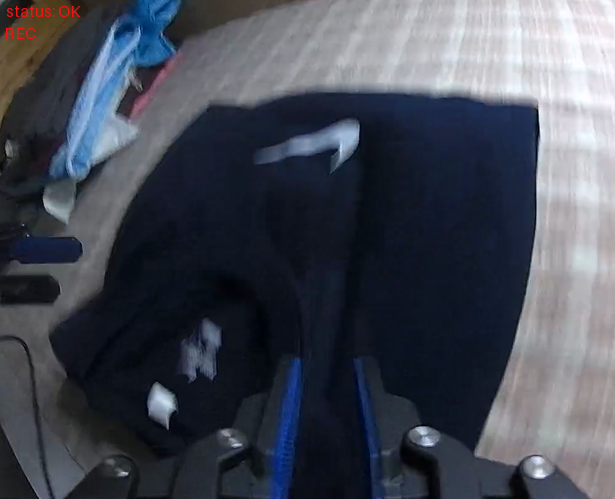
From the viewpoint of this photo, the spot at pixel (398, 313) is 0.16m away.
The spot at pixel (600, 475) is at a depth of 0.10m.
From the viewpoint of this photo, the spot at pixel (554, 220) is 0.16m away.
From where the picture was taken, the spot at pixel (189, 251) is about 0.23m away.
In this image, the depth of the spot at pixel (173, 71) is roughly 0.49m.
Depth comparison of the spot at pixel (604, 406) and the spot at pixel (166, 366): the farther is the spot at pixel (166, 366).
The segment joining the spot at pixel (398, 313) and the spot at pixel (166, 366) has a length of 0.14m.
